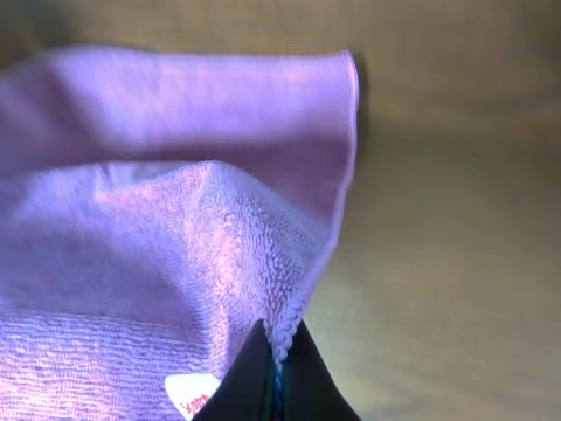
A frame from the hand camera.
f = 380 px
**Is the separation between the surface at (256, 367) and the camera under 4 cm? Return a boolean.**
False

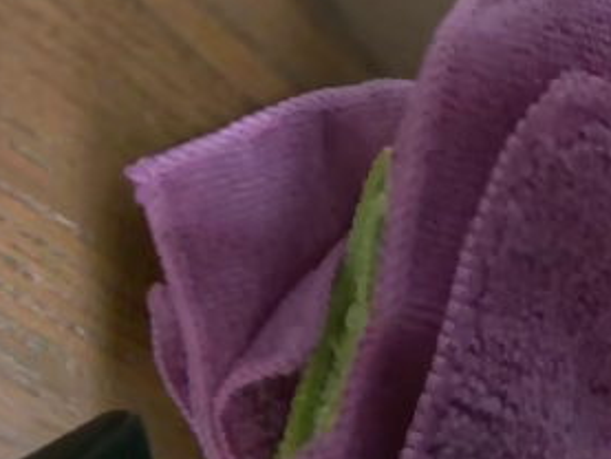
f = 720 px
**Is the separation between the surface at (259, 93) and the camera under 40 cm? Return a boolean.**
True

